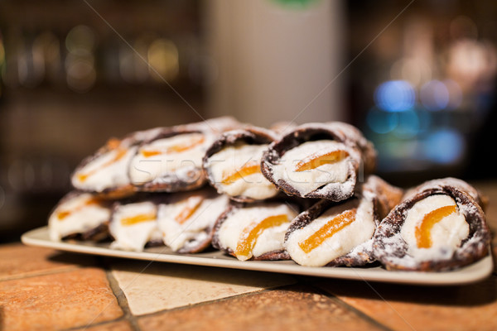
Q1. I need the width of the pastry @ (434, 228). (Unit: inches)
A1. The pastry @ (434, 228) is approximately 2.0 in in width.

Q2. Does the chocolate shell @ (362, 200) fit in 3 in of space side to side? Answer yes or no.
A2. yes

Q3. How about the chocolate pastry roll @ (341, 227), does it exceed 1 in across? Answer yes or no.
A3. yes

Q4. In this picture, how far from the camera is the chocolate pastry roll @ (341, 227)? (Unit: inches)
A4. The z-distance from the camera to the chocolate pastry roll @ (341, 227) is 16.5 in.

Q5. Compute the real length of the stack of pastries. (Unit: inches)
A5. Physically, the stack of pastries is about 10.9 in in length.

